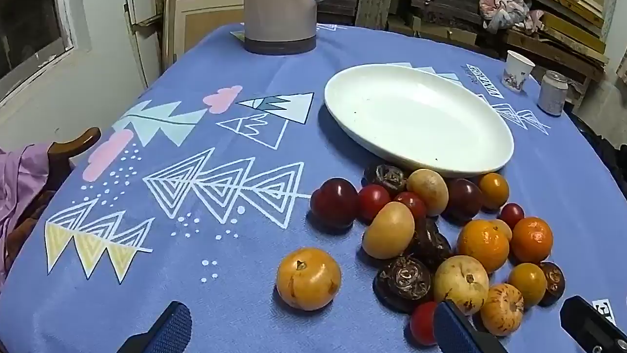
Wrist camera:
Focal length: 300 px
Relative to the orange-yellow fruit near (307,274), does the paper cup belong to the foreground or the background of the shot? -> the background
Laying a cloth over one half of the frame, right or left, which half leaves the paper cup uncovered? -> left
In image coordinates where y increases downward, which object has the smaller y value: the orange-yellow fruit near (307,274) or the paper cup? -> the paper cup
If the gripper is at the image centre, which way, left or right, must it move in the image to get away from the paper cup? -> left
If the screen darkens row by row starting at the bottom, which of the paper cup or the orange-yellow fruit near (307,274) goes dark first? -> the orange-yellow fruit
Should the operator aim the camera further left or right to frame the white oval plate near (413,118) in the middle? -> right
